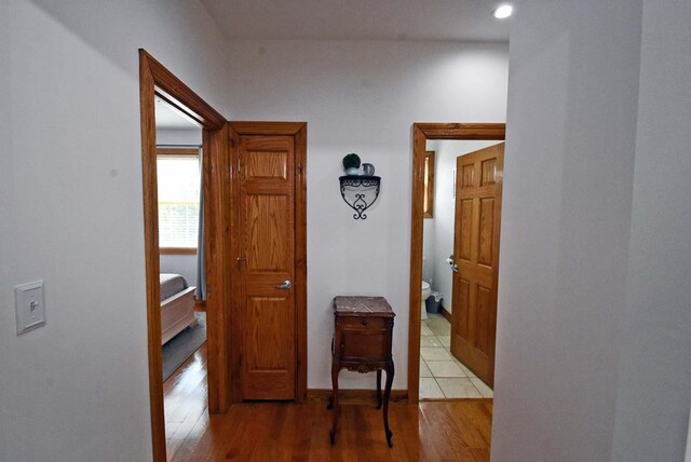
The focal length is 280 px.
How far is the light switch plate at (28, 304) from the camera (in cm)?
75.7
